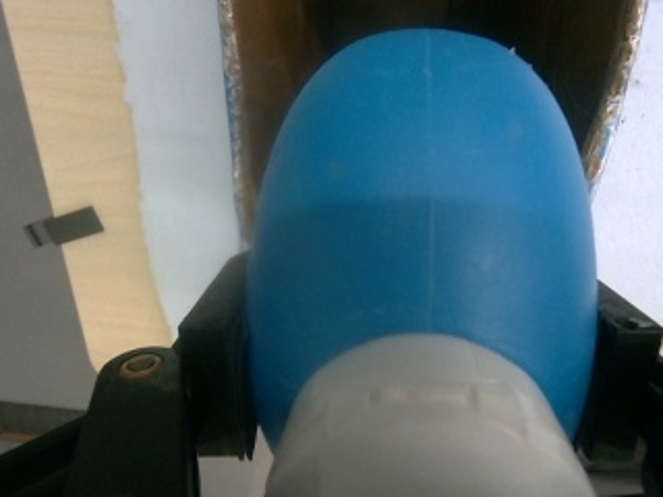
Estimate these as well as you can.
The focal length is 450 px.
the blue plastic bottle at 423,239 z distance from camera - 6.7 centimetres
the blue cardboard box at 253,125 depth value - 13.4 centimetres
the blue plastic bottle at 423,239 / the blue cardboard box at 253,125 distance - 8.4 centimetres
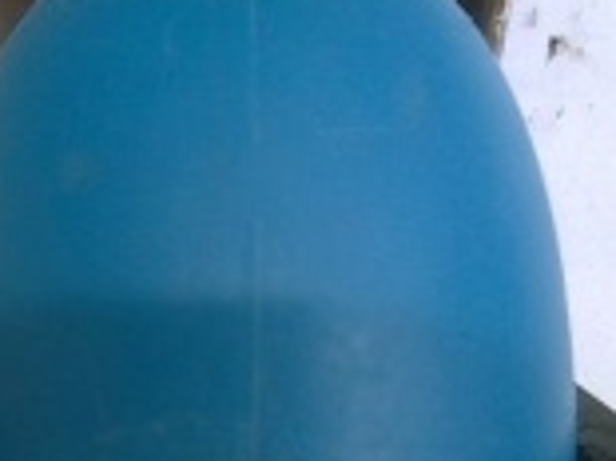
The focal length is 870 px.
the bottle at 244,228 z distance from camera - 7.0 centimetres
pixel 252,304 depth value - 6.9 centimetres
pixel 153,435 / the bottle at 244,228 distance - 1.8 centimetres
